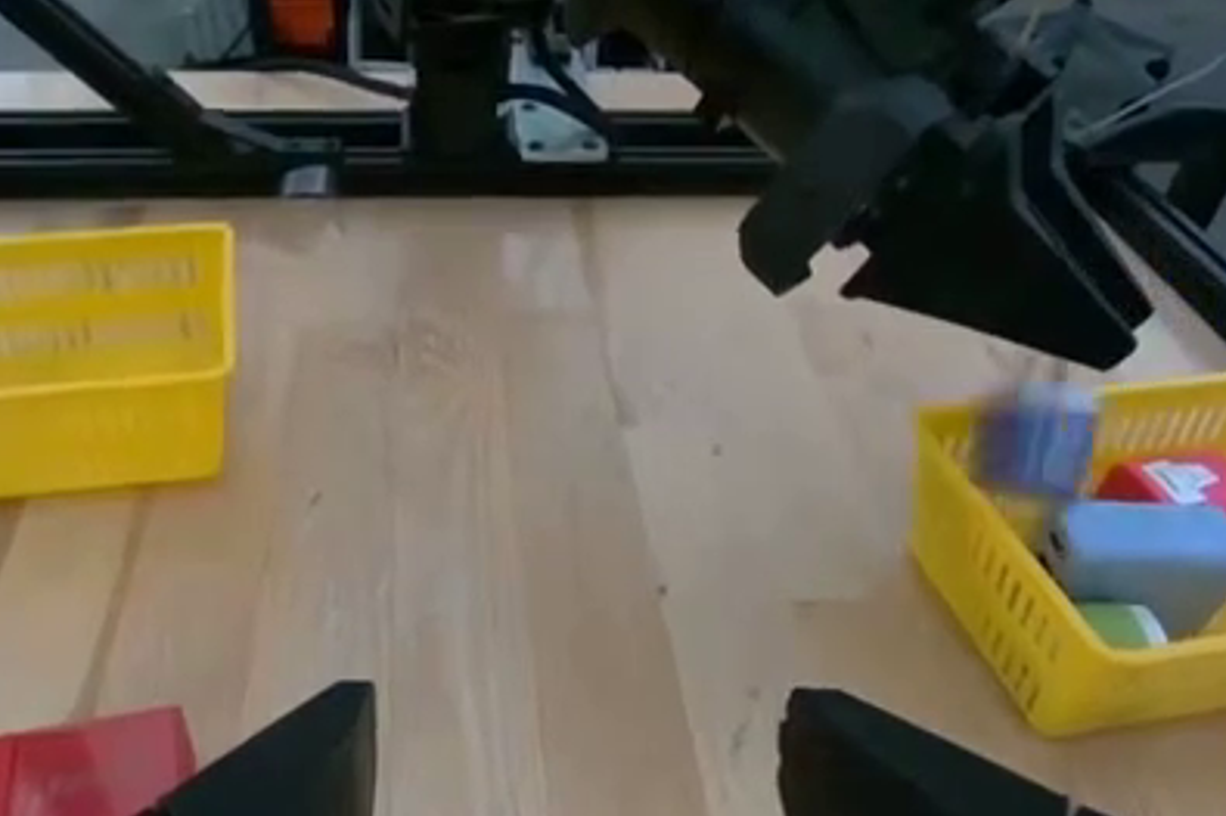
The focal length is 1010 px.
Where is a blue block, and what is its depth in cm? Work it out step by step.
Location: (1159, 556)
Opposite edges: (1146, 608), (1153, 502)
Size in the image = sqrt((1153 - 1146)**2 + (608 - 502)**2) = 106 px
Actual size ~ 3.4 cm
Distance = focal length * actual size / size in the image = 1010 * 3.4 / 106 = 32.4 cm
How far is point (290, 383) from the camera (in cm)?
43.6
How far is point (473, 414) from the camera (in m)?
0.422
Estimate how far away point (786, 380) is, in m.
0.444
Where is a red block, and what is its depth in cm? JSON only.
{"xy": [69, 777], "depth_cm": 26.6}
